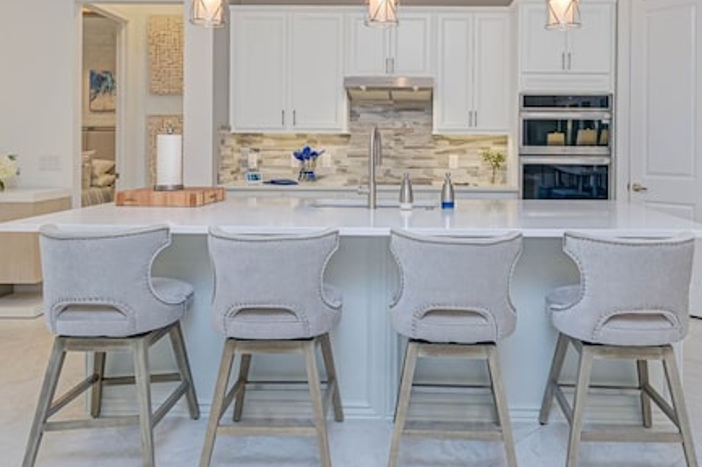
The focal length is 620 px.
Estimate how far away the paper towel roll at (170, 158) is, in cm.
294.5
